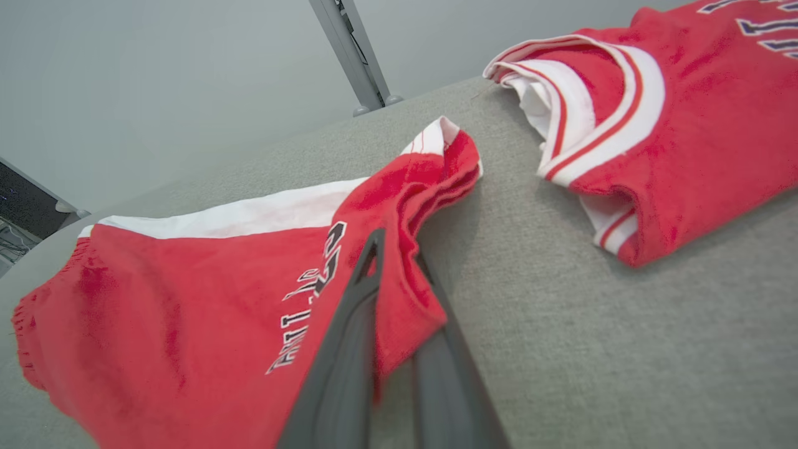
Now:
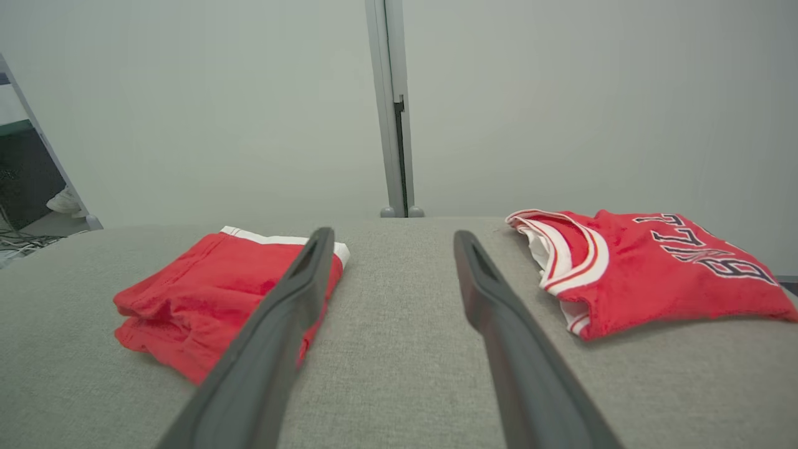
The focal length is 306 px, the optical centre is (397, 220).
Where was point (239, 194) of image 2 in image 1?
[195, 143]
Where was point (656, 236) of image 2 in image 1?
[747, 27]
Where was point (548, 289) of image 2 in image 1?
[554, 177]
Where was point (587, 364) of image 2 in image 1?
[637, 309]
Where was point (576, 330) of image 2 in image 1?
[612, 247]
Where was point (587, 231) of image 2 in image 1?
[620, 50]
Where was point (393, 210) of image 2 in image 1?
[367, 108]
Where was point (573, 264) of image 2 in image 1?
[598, 118]
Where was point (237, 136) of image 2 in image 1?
[156, 75]
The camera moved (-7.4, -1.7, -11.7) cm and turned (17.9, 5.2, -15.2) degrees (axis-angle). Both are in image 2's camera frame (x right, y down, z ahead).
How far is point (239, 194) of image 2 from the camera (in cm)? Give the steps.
Same point in image 1: (195, 143)
Lens distortion: small
With the camera's turn undone = (195, 143) rotated by (-17.9, -5.2, 15.2) degrees = (181, 184)
Parallax in x = 181 - 239 = -58 px
Pixels from centre = 181 - 397 = -216 px
Depth = (focal length * move right - pixels from centre * move ahead) / parallax = (306 * (-7.4) - (-216) * (-11.7)) / (-58) = (-2264.4 - 2527.2) / (-58) = -4791.6 / (-58) = 82.6 cm
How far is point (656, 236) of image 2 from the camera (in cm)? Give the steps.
Same point in image 1: (747, 27)
Lens distortion: too large to triangulate
Depth by eye ≈ 31.0 cm
